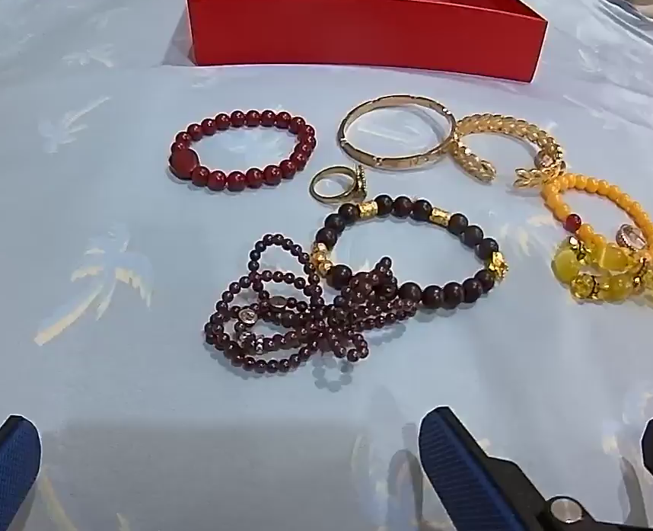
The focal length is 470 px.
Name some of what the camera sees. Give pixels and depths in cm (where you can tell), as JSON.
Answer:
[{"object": "dark red bracelet", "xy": [243, 151]}, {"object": "open red box", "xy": [365, 31], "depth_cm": 25.4}]

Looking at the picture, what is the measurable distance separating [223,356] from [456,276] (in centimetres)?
8.8

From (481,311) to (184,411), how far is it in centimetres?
10.3

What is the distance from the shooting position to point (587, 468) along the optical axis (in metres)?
0.120

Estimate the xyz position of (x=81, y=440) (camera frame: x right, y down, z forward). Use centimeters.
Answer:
(-6.7, 5.0, 11.2)

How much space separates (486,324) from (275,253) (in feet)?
0.259

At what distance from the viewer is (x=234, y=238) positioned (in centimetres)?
17.1

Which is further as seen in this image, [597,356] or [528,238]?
[528,238]

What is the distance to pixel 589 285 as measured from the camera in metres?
0.164

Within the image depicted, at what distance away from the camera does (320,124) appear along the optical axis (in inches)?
8.86

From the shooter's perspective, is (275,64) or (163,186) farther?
(275,64)

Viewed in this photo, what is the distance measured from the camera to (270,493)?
0.362 feet

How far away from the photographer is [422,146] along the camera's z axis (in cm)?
21.9

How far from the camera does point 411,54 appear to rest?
26.6 cm

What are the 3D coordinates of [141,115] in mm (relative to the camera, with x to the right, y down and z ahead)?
(-94, -80, 224)

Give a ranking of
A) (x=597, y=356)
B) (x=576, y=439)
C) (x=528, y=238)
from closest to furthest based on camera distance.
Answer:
1. (x=576, y=439)
2. (x=597, y=356)
3. (x=528, y=238)

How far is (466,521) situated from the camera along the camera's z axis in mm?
86

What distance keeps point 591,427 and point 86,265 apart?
0.185m
